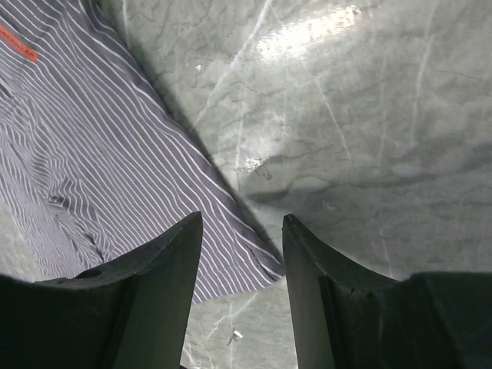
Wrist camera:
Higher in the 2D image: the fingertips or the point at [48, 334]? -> the fingertips
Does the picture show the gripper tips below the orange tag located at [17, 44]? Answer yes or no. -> yes
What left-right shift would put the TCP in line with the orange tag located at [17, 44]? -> 16.7 cm left
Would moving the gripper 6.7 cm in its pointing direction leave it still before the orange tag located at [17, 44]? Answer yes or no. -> yes
